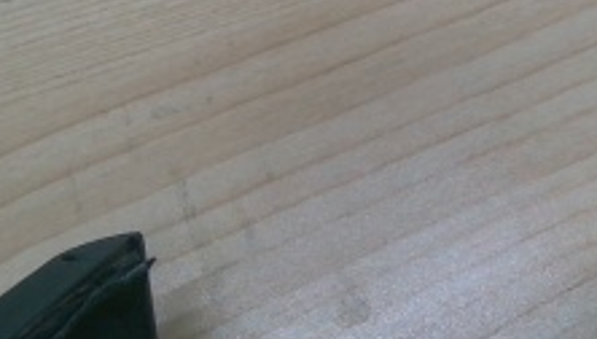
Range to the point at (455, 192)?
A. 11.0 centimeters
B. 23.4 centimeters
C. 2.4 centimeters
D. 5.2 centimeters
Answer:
A
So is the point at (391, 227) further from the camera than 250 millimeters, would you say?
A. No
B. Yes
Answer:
A
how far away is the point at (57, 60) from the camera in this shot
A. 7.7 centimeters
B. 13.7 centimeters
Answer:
B
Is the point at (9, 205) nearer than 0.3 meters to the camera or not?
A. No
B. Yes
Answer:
B
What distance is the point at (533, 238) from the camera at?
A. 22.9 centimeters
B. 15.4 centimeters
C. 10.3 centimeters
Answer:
C
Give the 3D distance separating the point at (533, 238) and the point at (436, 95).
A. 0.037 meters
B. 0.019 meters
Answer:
A
